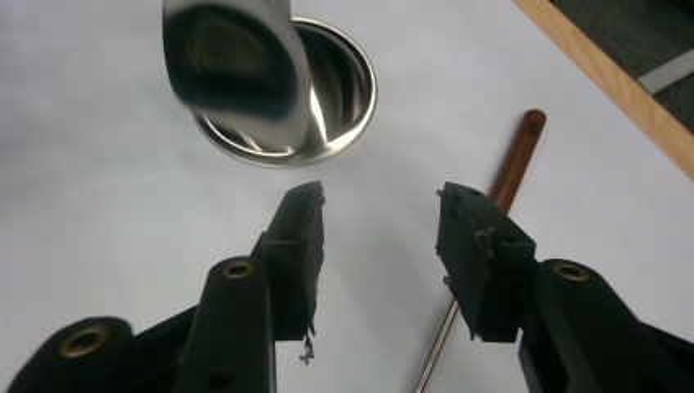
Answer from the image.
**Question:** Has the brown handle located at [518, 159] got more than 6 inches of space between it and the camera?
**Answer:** Yes.

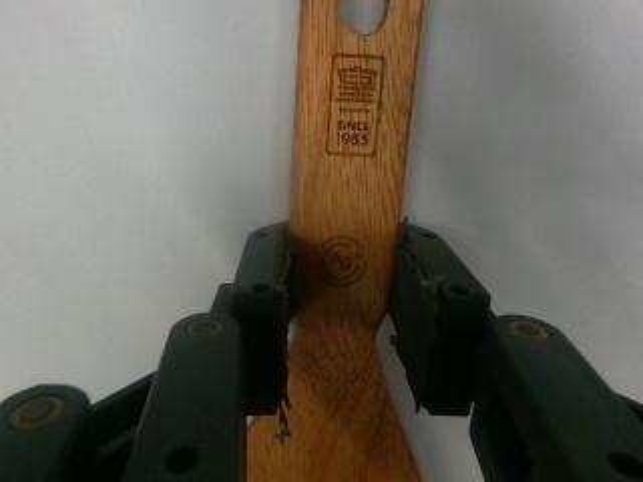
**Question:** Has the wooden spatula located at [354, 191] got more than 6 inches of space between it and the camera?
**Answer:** No.

